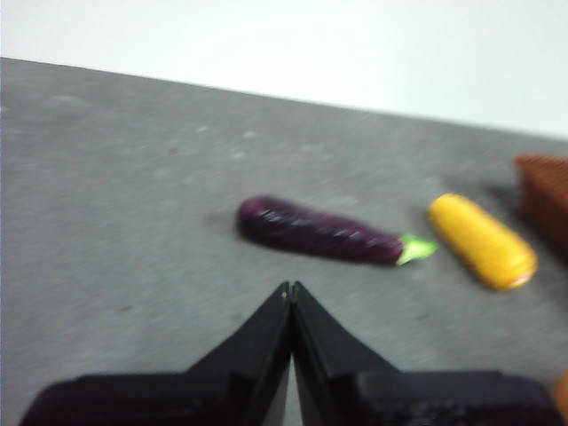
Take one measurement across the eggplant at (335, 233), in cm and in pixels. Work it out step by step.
Actual size ≈ 4.0 cm
Endpoints: (329, 257), (340, 214)
Size in pixels = √((340 − 329)² + (257 − 214)²) = 44 px
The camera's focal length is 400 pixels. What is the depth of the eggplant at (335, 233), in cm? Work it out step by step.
Depth = focal length × actual size ÷ size in pixels = 400 × 4.0 ÷ 44 = 36.4 cm
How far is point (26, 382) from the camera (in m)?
0.21
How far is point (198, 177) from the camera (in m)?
0.43
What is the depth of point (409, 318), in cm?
31.2
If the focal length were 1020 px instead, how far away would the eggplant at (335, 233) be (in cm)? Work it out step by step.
Depth = focal length × actual size ÷ size in pixels = 1020 × 4.0 ÷ 44 = 92.7 cm
